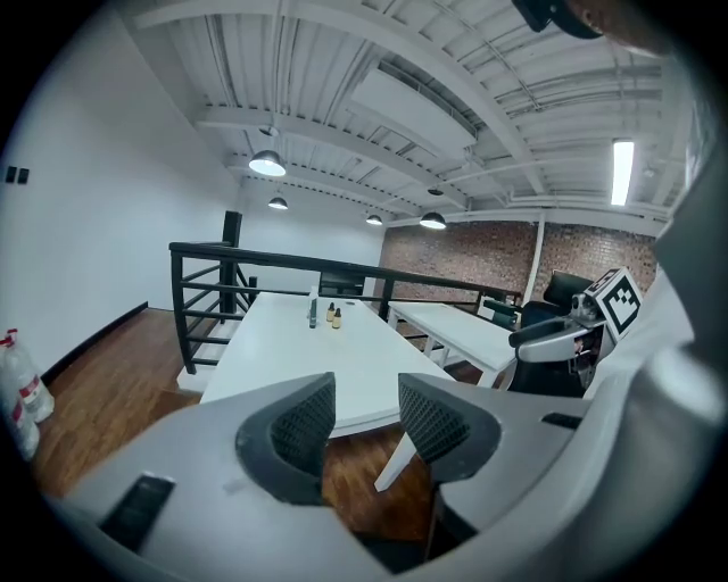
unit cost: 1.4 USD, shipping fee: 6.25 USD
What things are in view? I can see white tables, small bottles, a black railing, hanging lamps, a brick wall, large plastic bottles, a black chair and a gripper.
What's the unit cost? 1.4 USD
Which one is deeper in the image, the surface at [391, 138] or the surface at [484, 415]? surface at [391, 138]
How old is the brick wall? I can't tell the brick wall's age from a photo.
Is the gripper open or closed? It's open.
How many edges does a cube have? 12 edges
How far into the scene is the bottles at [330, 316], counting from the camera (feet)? 2.3
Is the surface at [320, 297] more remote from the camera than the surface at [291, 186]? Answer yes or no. no
